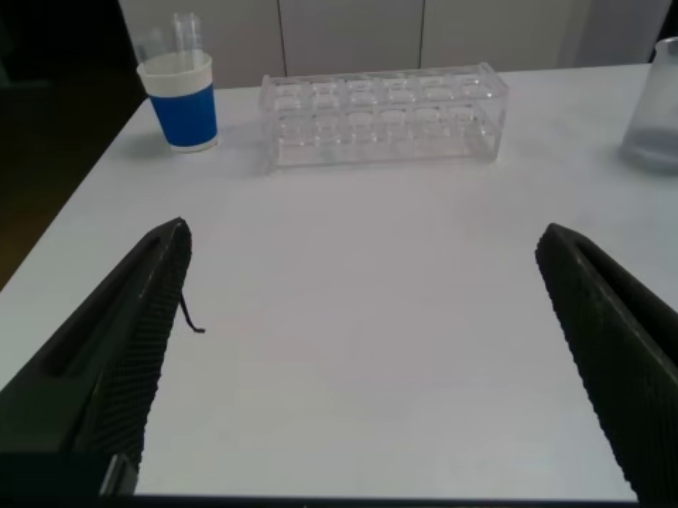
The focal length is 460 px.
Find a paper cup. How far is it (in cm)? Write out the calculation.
Pixel: (180, 89)
Edges: (172, 52), (185, 152)
Apparent size = √((185 - 172)² + (152 - 52)²) = 101 px
Physical size ≈ 10.5 cm
Depth = focal length × physical size / apparent size = 460 × 10.5 / 101 = 47.8 cm
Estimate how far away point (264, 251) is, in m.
0.380
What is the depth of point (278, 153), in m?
0.476
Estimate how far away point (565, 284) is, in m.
0.106
